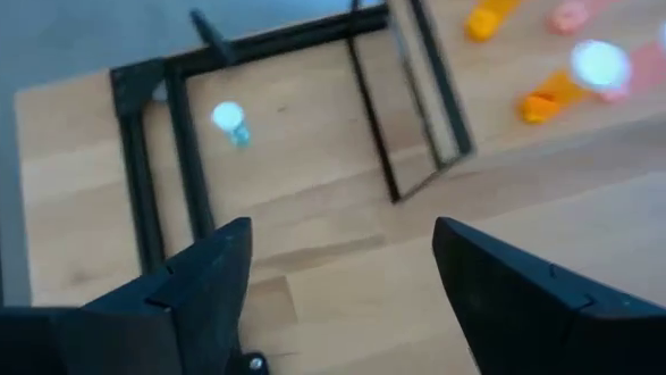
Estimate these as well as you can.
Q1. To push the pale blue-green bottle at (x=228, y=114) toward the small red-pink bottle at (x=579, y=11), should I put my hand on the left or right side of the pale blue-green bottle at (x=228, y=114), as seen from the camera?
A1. Left

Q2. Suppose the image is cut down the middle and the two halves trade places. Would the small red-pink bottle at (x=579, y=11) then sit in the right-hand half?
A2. No

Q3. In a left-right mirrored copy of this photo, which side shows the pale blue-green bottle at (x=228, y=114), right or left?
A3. Right

